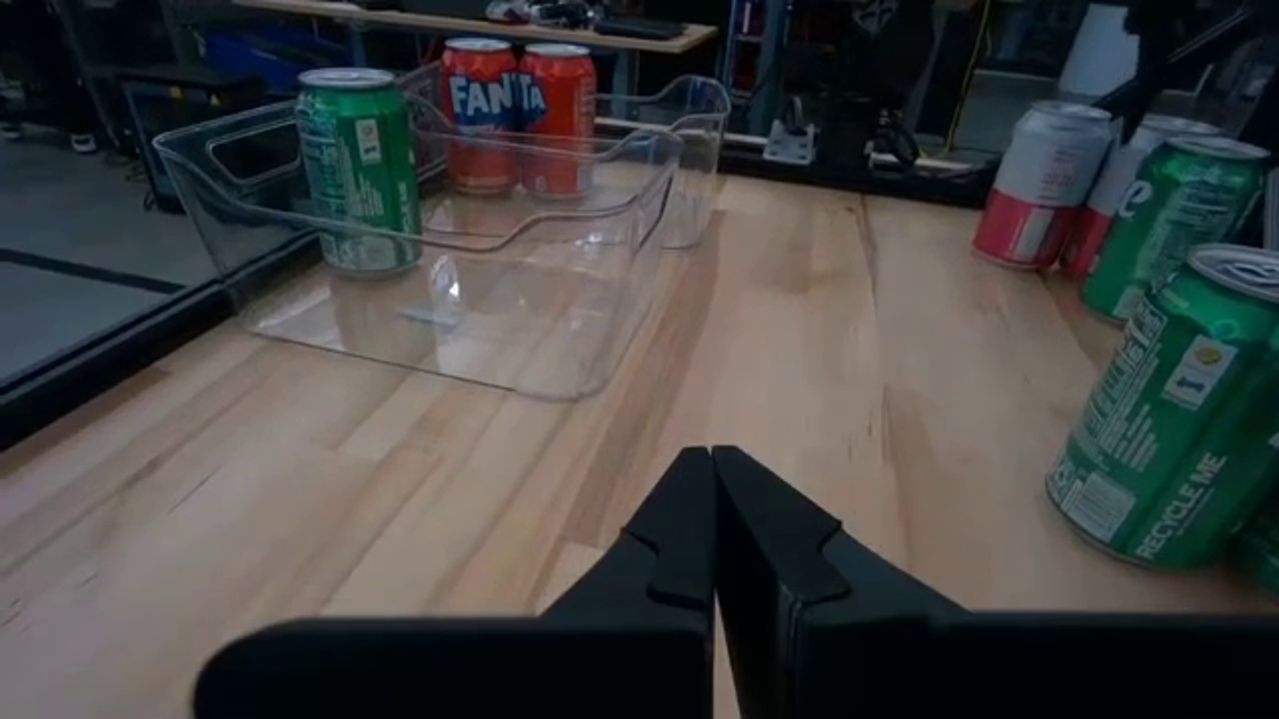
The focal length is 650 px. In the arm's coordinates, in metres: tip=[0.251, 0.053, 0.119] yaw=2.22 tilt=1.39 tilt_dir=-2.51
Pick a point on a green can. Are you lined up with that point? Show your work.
Green can: at (1166, 466)
Where the gripper would land if it went straight down: below the picture
Gap right in the picture ≈ 0.191 m
Gap up in the picture ≈ 0.105 m
Picture right, in the arm's axes = (cos(yaw), sin(yaw)) = (cos(2.22), sin(2.22)) = (-0.605, 0.797)
Picture up, in the arm's axes = (-sin(yaw), cos(yaw)) = (-0.797, -0.605)
Move = gap right × picture right + gap up × picture up = 0.191 × (-0.605, 0.797) + 0.105 × (-0.797, -0.605) = (-0.199, 0.089) m
Target = tip + move = (0.251, 0.053) + (-0.199, 0.089) = (0.052, 0.142) m
Distance to move = √((-0.199)² + 0.089²) = 0.218 m
Lined up (within 0.02 m)? 0.218 ≥ 0.02, so no
